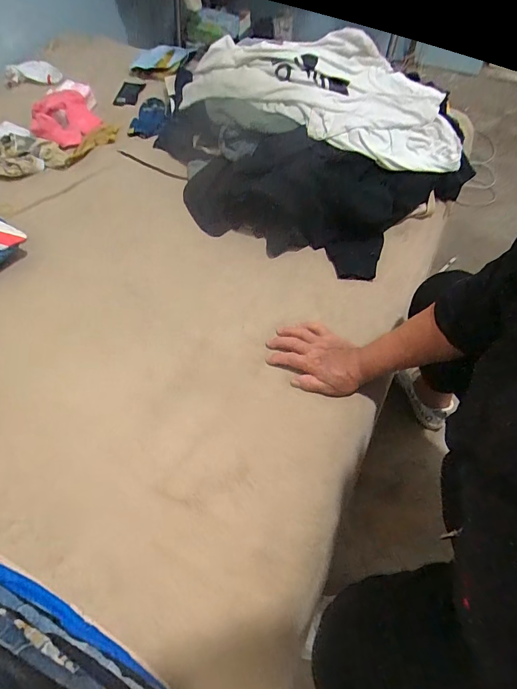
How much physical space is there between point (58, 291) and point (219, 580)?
0.64 metres

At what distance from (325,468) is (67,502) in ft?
1.25

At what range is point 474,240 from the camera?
127.2 centimetres

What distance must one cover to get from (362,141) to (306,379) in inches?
21.57

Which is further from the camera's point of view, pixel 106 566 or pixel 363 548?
pixel 363 548

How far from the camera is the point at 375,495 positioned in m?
0.89

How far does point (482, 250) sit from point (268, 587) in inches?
47.91

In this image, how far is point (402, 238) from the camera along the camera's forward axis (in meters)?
0.81

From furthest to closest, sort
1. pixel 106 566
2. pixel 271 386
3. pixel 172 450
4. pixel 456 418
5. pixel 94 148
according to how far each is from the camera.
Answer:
1. pixel 94 148
2. pixel 271 386
3. pixel 172 450
4. pixel 106 566
5. pixel 456 418

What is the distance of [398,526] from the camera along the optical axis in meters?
0.83

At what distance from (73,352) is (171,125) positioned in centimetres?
71.8

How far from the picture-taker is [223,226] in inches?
34.59

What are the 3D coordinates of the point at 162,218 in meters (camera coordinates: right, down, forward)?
(-0.237, -0.309, 0.926)

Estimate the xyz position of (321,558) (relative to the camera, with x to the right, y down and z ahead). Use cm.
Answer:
(8.8, 30.1, 52.8)

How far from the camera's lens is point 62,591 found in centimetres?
48.7

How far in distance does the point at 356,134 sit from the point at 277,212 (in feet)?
0.76

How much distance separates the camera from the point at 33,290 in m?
0.80

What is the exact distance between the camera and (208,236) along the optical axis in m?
0.86

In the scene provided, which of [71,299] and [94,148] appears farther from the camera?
[94,148]

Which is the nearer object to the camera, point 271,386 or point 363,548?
point 271,386

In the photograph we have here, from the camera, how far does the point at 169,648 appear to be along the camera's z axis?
450 millimetres

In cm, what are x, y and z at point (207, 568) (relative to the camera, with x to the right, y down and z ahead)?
(-6.8, 29.7, 50.0)

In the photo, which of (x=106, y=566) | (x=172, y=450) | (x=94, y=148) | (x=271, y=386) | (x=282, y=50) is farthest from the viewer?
(x=94, y=148)
